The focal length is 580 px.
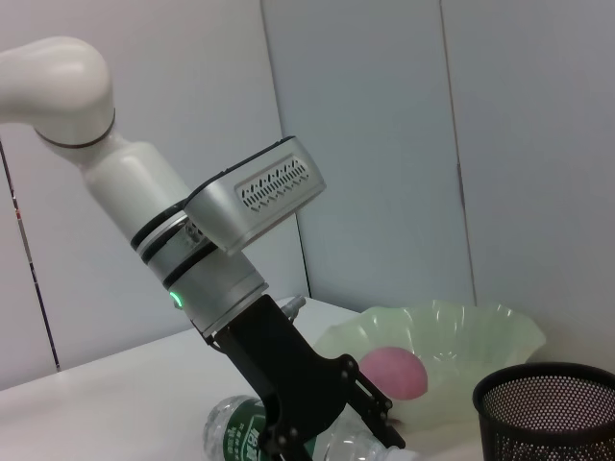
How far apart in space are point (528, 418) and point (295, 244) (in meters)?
0.634

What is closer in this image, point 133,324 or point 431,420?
point 431,420

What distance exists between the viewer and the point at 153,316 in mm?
863

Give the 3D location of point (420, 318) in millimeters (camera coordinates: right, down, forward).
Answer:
(119, 97, 652)

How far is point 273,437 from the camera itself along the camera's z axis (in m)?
0.350

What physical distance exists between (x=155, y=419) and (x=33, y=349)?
0.930ft

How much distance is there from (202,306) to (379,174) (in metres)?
0.423

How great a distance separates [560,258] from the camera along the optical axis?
21.32 inches

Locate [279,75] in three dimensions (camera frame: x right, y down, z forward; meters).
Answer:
(-0.053, -0.240, 0.893)

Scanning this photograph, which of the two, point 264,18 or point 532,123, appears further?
point 264,18

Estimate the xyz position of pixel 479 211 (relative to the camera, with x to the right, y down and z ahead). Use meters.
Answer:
(0.175, -0.021, 0.613)

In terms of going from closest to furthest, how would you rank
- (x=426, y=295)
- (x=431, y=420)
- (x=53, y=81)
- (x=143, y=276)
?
(x=53, y=81) → (x=431, y=420) → (x=426, y=295) → (x=143, y=276)

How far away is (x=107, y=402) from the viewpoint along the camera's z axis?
2.184 ft

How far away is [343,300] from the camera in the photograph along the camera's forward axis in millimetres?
903

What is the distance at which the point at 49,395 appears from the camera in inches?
28.18

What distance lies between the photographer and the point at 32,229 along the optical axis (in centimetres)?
77.3

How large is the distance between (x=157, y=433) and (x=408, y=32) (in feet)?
1.610

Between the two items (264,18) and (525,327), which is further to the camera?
(264,18)

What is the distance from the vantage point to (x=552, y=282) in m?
0.556

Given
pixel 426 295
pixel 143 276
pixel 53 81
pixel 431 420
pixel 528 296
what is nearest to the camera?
pixel 53 81

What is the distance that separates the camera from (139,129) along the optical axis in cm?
82.4

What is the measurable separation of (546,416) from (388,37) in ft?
1.497

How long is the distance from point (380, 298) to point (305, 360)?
462 millimetres
